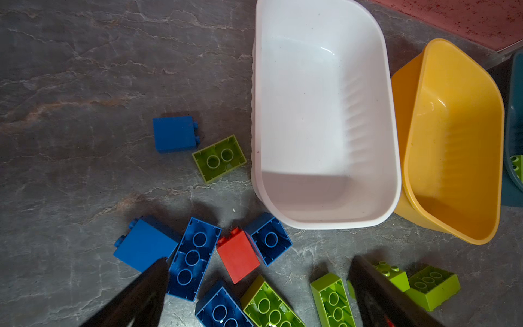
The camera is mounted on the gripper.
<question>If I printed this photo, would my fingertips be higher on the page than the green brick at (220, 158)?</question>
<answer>no</answer>
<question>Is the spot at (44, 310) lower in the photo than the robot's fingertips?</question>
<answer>yes</answer>
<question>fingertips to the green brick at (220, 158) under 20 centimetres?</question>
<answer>yes</answer>
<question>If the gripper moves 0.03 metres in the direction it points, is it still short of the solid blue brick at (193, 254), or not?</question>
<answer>yes</answer>
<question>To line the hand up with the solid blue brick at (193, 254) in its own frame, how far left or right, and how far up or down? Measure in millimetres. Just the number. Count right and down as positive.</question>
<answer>-62, 66</answer>
